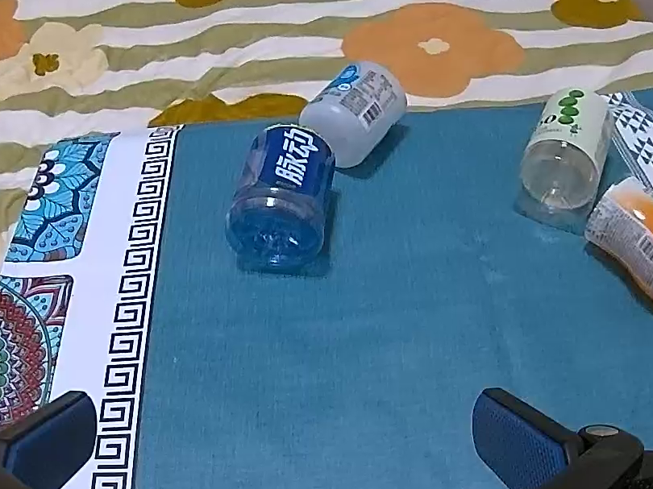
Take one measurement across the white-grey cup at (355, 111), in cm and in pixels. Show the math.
Physical size ~ 5.9 cm
Edge pixels: (329, 83), (382, 139)
Size in the image = sqrt((382 - 329)**2 + (139 - 83)**2) = 77 px
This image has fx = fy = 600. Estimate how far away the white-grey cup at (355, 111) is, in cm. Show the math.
Depth = focal length * physical size / size in the image = 600 * 5.9 / 77 = 46.0 cm
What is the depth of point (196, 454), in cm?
33.3
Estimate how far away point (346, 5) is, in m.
1.012
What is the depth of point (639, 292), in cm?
37.1
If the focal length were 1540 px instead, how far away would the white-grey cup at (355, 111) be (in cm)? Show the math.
Depth = focal length * physical size / size in the image = 1540 * 5.9 / 77 = 118.0 cm
